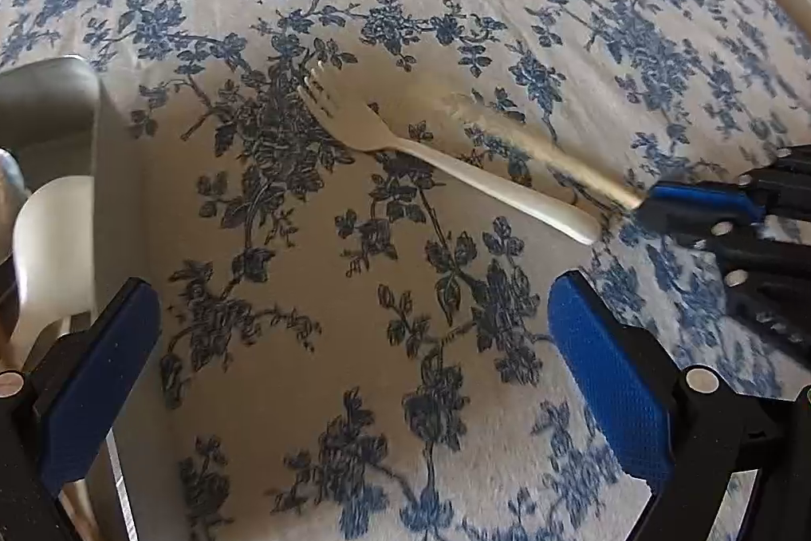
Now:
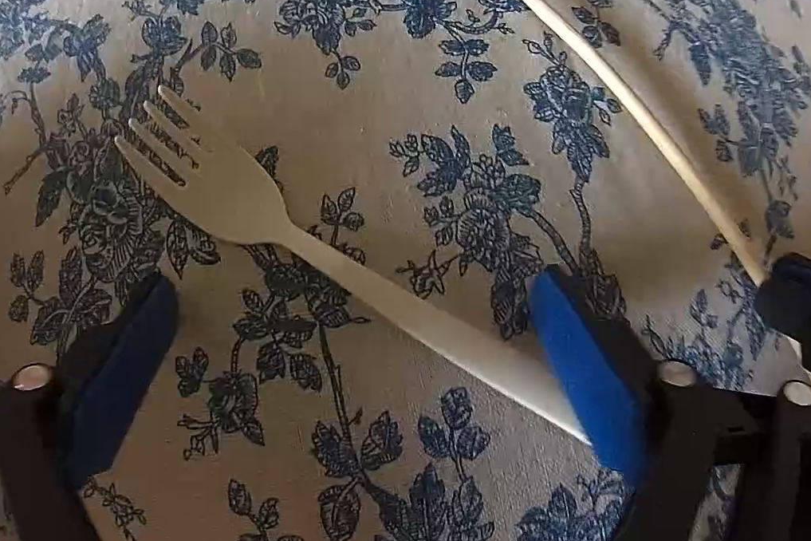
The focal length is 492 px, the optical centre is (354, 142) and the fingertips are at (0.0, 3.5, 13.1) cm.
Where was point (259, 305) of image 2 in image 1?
[382, 182]
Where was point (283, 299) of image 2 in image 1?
[396, 177]
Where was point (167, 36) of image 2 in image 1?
[291, 45]
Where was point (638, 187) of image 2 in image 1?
[581, 116]
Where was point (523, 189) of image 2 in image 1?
[516, 118]
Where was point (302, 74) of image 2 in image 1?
[383, 65]
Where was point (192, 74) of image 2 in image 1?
[315, 66]
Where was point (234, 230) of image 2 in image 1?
[365, 142]
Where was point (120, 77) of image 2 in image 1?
[262, 69]
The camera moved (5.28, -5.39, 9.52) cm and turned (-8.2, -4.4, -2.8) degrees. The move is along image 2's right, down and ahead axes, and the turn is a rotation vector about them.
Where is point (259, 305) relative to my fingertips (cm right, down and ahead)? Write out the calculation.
In image 1: (382, 182)
Lens distortion: small
Without the rotation = (382, 182) rotated by (8.2, 4.4, 2.8) degrees = (420, 114)
Disparity in y = 114 - 305 = -191 px
Pixels from centre = 114 - 142 = -28 px
Depth = (focal length × move down - pixels from centre × move ahead) / disparity = (492 × (-5.39) - (-28) × 9.52) / (-191) = (-2651.88 - (-266.56)) / (-191) = -2385.32 / (-191) = 12.5 cm
Right of the camera ≈ -2.6 cm
Down from the camera ≈ 4.4 cm
Offset = (right, down, depth) - fingertips = (-2.6, 4.4, 12.5) - (0.0, 3.5, 13.1) = (-2.6, 0.9, -0.6) cm
If I closed now, would that point be between the fingertips? maybe
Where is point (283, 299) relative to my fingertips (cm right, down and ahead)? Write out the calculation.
In image 1: (396, 177)
Lens distortion: small
Without the rotation = (396, 177) rotated by (8.2, 4.4, 2.8) degrees = (434, 109)
Disparity in y = 109 - 299 = -190 px
Pixels from centre = 109 - 142 = -33 px
Depth = (focal length × move down - pixels from centre × move ahead) / disparity = (492 × (-5.39) - (-33) × 9.52) / (-190) = (-2651.88 - (-314.16)) / (-190) = -2337.72 / (-190) = 12.3 cm
Right of the camera ≈ -1.9 cm
Down from the camera ≈ 4.1 cm
Offset = (right, down, depth) - fingertips = (-1.9, 4.1, 12.3) - (0.0, 3.5, 13.1) = (-1.9, 0.6, -0.8) cm
If I closed now, would that point be between the fingertips? yes
